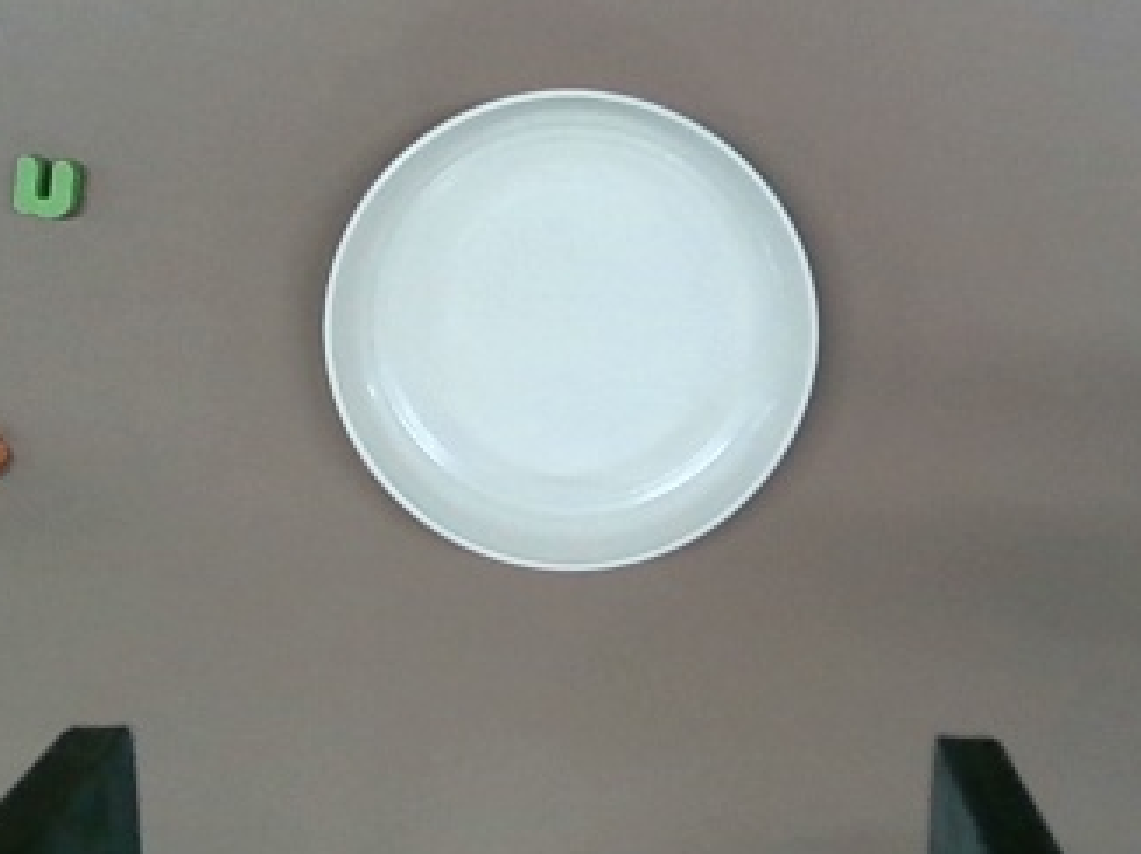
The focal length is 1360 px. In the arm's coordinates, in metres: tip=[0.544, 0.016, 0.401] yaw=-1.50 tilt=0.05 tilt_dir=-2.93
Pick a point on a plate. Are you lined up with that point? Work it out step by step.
Plate: pixel (568, 306)
Spot straight below the gripper: (592, 262)
Gap right in the image ~ -0.010 m
Gap up in the image ~ -0.018 m
Image right, in the arm's axes = (cos(yaw), sin(yaw)) = (cos(-1.50), sin(-1.50)) = (0.071, -0.997)
Image up, in the arm's axes = (-sin(yaw), cos(yaw)) = (0.997, 0.071)
Move = gap right * image right + gap up * image up = -0.010 * (0.071, -0.997) + (-0.018) * (0.997, 0.071) = (-0.019, 0.009) m
Goal = tip + move = (0.544, 0.016) + (-0.019, 0.009) = (0.525, 0.025) m
Length of the move = sqrt((-0.019)**2 + 0.009**2) = 0.021 m
Lined up (within 0.02 m)? 0.021 >= 0.02, so no
